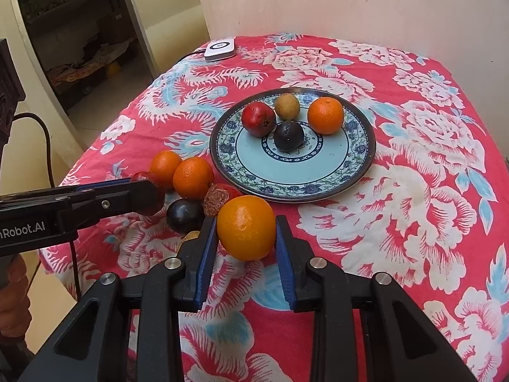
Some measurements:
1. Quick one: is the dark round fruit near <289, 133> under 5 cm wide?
Yes
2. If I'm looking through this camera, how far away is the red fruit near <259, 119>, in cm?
Approximately 19.1 cm
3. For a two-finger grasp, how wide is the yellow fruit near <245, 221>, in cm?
Approximately 3.0 cm
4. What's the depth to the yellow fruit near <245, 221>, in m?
Approximately 0.105 m
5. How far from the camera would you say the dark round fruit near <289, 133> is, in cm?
Approximately 17.9 cm
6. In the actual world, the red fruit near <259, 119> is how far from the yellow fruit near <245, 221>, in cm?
Approximately 11.0 cm
